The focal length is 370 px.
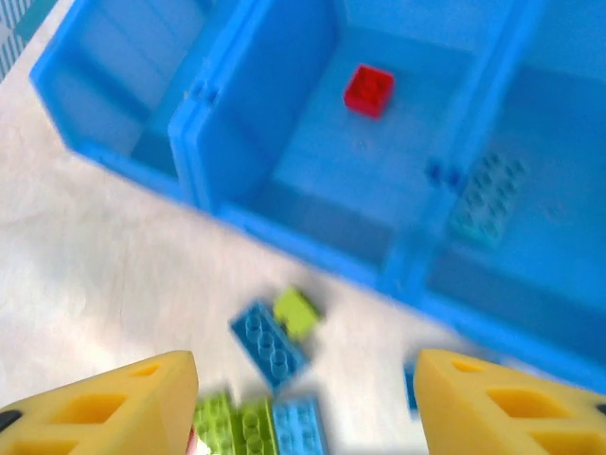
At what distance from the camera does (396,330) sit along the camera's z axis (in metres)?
0.280

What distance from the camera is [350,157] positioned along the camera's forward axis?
31.8cm

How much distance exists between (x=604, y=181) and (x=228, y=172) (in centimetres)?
27.2

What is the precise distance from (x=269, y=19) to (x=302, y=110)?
0.325 feet

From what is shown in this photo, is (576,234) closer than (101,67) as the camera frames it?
Yes

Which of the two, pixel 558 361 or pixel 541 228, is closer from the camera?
pixel 558 361

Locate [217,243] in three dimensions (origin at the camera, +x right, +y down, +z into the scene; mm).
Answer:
(-73, 13, 333)

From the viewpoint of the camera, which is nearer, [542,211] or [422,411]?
[422,411]

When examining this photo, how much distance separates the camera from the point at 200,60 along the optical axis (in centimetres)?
38.4

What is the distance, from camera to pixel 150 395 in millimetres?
68

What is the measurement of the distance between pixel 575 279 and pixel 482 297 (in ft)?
0.204

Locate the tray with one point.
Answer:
[284,227]

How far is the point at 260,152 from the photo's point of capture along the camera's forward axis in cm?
29.9

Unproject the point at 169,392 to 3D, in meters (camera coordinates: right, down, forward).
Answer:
(-0.027, 0.034, 0.076)

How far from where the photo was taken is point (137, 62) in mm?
343

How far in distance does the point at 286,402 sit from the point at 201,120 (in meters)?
0.214

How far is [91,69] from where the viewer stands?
1.007ft

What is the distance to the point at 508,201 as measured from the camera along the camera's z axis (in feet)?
0.863
